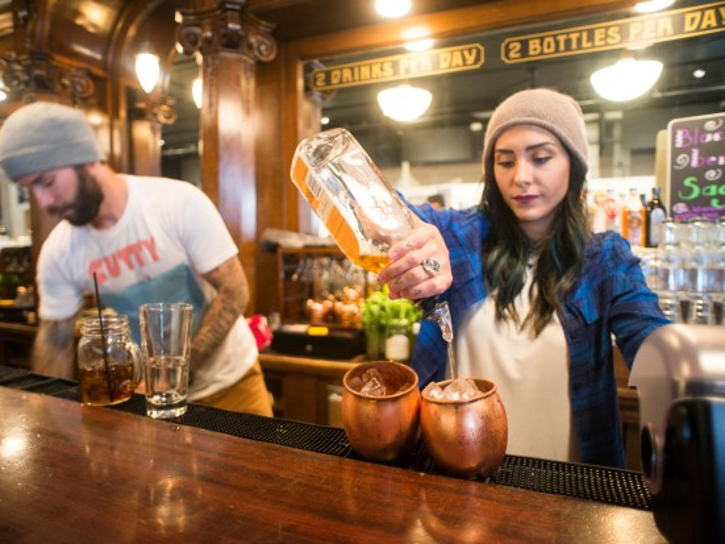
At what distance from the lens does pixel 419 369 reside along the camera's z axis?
1440mm

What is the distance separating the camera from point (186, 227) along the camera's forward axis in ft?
6.14

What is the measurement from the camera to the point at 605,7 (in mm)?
2874

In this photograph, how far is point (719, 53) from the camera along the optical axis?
5529 millimetres

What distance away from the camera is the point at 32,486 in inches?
29.5

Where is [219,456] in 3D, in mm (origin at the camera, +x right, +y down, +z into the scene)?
(-239, 306, 853)

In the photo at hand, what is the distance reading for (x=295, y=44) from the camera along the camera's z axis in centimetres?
371

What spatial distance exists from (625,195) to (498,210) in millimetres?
2389

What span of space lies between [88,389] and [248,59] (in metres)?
2.73

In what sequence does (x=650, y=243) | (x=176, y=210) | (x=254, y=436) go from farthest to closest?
(x=650, y=243), (x=176, y=210), (x=254, y=436)

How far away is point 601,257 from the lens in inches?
53.5

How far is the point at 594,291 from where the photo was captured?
1.33 meters

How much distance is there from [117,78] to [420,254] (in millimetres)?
4382

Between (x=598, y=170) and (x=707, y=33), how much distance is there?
206 inches

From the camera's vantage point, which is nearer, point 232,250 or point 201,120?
point 232,250

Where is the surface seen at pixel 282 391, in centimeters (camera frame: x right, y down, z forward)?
(-50, 74, 319)

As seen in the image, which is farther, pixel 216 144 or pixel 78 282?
pixel 216 144

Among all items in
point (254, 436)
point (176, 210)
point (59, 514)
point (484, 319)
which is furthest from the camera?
point (176, 210)

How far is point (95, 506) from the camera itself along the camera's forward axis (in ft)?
2.28

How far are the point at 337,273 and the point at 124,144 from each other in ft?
7.81

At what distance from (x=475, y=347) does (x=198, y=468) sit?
0.85m

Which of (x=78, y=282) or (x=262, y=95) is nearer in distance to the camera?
(x=78, y=282)

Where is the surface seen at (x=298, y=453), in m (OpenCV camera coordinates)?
(-0.11, 0.31, 0.87)
